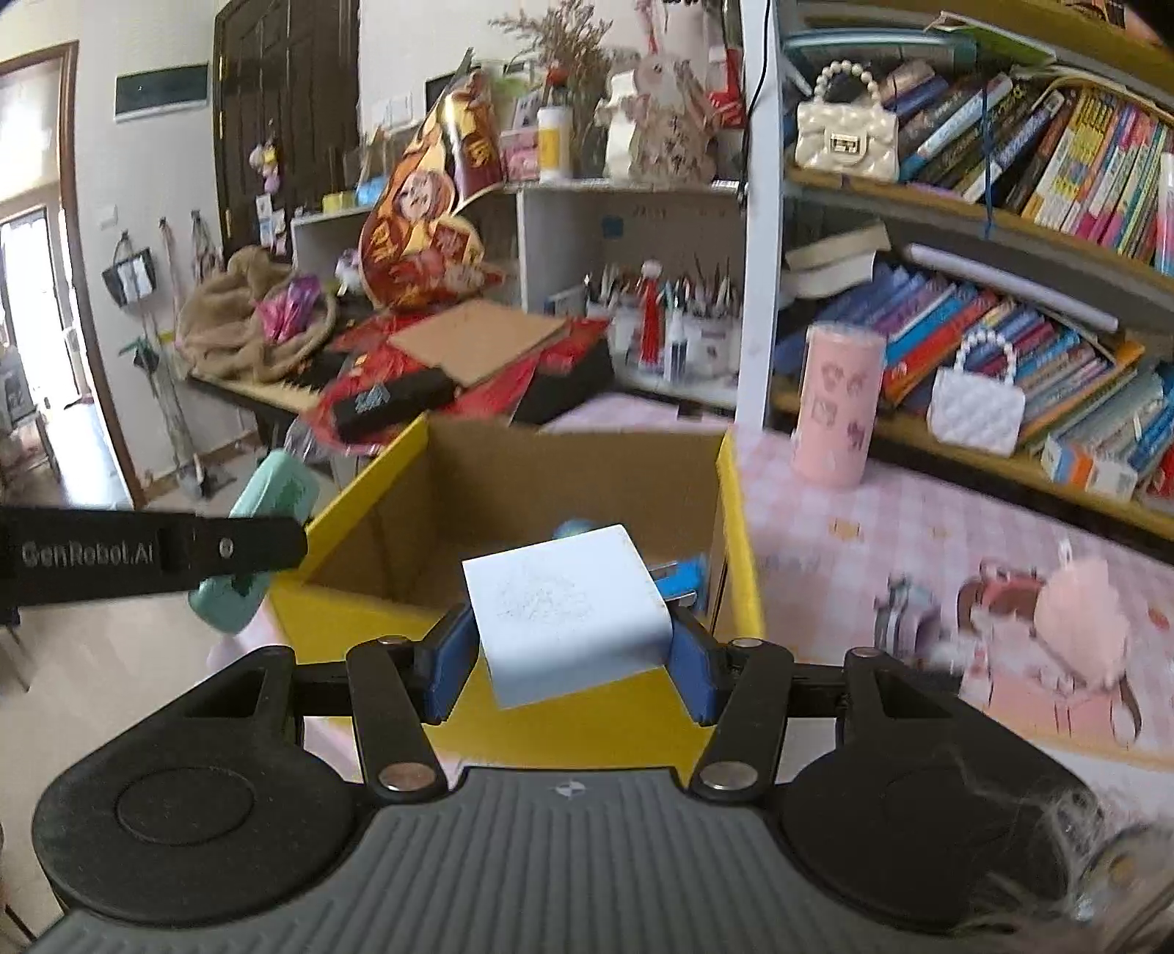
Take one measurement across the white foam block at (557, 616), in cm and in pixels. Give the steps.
Real span ≈ 4.3 cm
Endpoints: (480, 636), (658, 592)
Span in pixels = √((658 − 480)² + (636 − 592)²) = 183 px
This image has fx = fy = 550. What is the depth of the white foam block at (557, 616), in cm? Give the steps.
Depth = focal length × real span ÷ span in pixels = 550 × 4.3 ÷ 183 = 12.9 cm
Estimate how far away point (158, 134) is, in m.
1.494
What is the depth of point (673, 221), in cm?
91.5
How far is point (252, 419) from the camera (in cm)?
239.7
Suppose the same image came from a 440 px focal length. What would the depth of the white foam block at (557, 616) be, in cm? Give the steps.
Depth = focal length × real span ÷ span in pixels = 440 × 4.3 ÷ 183 = 10.3 cm
